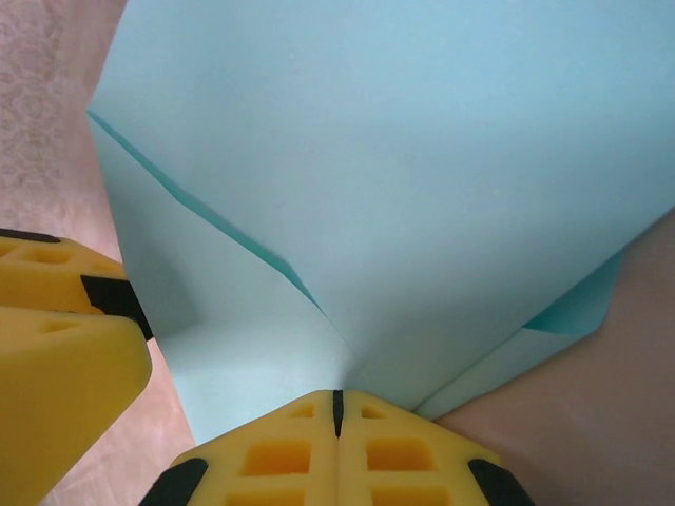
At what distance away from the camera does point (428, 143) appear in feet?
0.256

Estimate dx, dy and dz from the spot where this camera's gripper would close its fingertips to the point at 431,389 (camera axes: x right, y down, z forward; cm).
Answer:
(1.8, -0.9, -1.2)

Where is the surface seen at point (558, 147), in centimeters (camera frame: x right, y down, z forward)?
(3.3, -1.7, 6.2)

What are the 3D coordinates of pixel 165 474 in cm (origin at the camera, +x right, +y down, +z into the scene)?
(-2.5, 3.2, 6.0)

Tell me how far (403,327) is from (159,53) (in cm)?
12.9

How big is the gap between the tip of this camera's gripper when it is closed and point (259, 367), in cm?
3.0

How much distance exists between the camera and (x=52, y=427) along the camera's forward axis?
6.9 centimetres

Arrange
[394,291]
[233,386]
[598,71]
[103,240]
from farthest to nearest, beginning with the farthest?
[103,240] → [233,386] → [394,291] → [598,71]

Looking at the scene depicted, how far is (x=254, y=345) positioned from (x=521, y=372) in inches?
2.77

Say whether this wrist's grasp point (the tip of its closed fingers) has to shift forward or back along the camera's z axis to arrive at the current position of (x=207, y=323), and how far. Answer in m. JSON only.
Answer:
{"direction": "forward", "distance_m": 0.032}

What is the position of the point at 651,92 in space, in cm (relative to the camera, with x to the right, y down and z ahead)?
(4.2, -2.2, 5.5)

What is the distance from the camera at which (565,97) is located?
6.1cm

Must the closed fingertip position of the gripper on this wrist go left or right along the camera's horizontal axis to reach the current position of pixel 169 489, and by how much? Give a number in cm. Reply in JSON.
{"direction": "left", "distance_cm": 2.4}

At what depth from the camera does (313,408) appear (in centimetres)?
8.2

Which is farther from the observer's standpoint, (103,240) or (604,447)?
(103,240)

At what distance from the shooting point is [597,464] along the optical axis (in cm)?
6.3

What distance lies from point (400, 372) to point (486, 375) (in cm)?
1.8

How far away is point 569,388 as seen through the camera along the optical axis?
0.215 feet

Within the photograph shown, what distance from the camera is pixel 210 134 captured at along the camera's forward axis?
13.1 centimetres

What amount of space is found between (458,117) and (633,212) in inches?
1.24

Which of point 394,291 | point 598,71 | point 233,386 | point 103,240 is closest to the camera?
point 598,71

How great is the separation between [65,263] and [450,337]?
3.97 inches

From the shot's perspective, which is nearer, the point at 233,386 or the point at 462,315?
the point at 462,315

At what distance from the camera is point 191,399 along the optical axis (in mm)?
135

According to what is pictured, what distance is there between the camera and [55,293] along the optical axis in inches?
3.89
